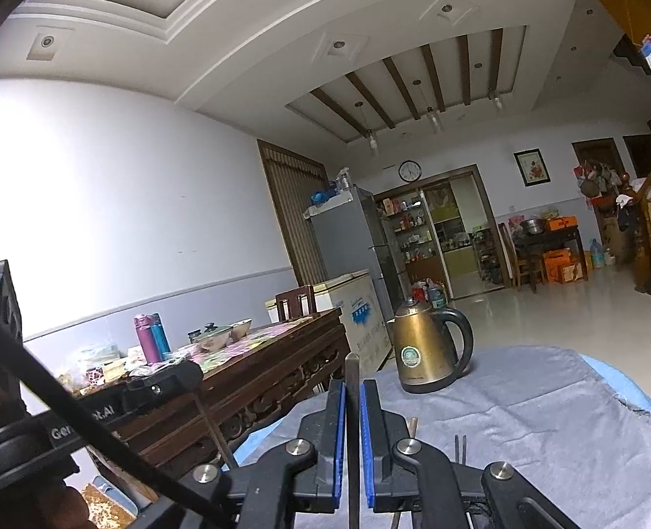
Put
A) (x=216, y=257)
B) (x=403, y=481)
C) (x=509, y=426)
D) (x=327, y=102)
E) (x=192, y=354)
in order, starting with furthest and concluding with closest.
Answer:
1. (x=327, y=102)
2. (x=216, y=257)
3. (x=192, y=354)
4. (x=509, y=426)
5. (x=403, y=481)

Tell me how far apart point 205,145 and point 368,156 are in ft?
10.011

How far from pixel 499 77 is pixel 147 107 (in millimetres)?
3765

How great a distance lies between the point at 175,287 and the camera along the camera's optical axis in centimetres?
169.8

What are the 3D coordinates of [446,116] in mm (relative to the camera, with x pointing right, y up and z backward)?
(1662, 2211, -3708)

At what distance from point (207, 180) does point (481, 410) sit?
7.665 ft

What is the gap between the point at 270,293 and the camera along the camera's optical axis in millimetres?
2515

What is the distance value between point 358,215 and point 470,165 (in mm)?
2392

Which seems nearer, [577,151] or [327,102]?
[327,102]

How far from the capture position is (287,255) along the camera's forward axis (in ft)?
9.607

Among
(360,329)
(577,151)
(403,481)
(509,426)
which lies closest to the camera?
(403,481)

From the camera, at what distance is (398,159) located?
15.282 ft

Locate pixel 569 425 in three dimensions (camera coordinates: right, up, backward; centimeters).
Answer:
(38.8, -24.0, -30.4)

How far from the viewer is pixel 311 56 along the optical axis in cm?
203.4

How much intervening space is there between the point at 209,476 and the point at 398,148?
5150 mm

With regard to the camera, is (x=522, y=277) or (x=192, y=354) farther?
(x=522, y=277)

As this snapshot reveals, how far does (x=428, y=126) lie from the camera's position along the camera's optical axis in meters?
4.017

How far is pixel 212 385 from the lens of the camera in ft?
2.024

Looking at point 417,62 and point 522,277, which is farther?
point 522,277

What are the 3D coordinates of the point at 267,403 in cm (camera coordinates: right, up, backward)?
(-16.7, -37.6, -75.0)

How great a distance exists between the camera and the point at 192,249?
1904 millimetres

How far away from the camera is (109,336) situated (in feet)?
3.962

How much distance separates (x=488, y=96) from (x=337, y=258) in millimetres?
3138
